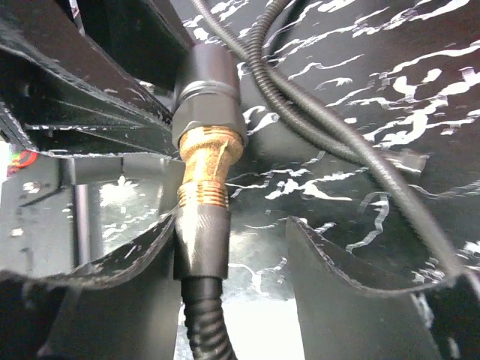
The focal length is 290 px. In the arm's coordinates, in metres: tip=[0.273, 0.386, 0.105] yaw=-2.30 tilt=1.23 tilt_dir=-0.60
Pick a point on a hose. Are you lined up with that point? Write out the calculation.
Hose: at (201, 240)
Going straight down, the gripper lands at: (239, 221)
Gap right in the picture ≈ 0.002 m
Gap up in the picture ≈ -0.016 m
Picture right, in the arm's axes = (cos(yaw), sin(yaw)) = (cos(-2.30), sin(-2.30)) = (-0.666, -0.746)
Picture up, in the arm's axes = (-sin(yaw), cos(yaw)) = (0.746, -0.666)
Move = gap right × picture right + gap up × picture up = 0.002 × (-0.666, -0.746) + (-0.016) × (0.746, -0.666) = (-0.013, 0.009) m
New position = tip + move = (0.273, 0.386) + (-0.013, 0.009) = (0.260, 0.395) m
Length of the move = √((-0.013)² + 0.009²) = 0.016 m
Lined up (within 0.02 m)? 0.016 < 0.02, so yes
